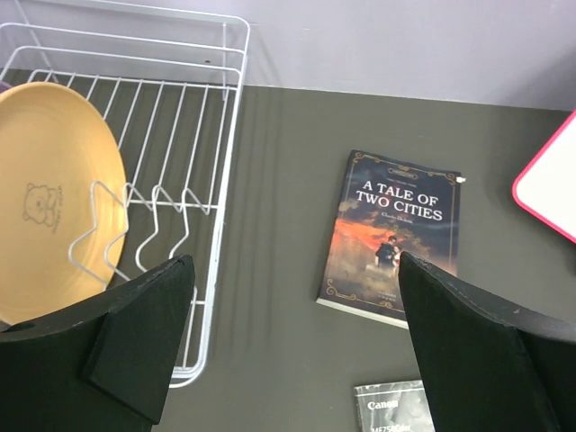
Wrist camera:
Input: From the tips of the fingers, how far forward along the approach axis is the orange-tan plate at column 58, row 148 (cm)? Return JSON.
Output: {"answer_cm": 15.9}
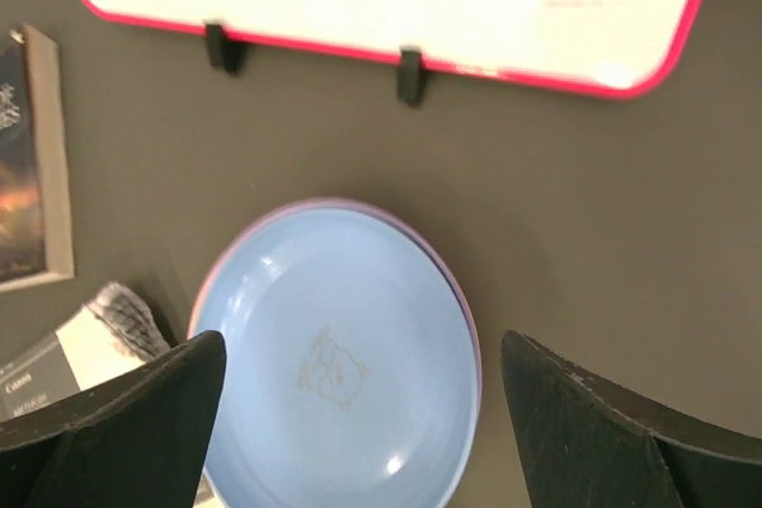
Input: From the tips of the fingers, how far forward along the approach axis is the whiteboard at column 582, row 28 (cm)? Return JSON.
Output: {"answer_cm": 18.5}
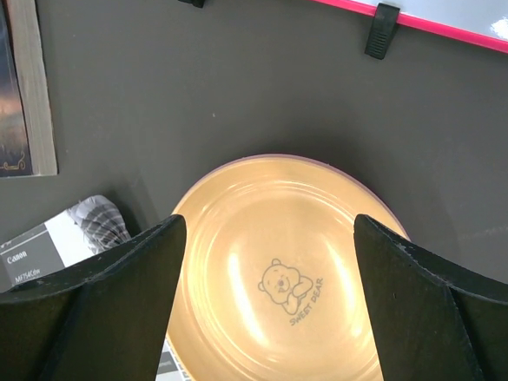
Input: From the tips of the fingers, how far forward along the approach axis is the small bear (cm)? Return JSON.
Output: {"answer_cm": 2.1}
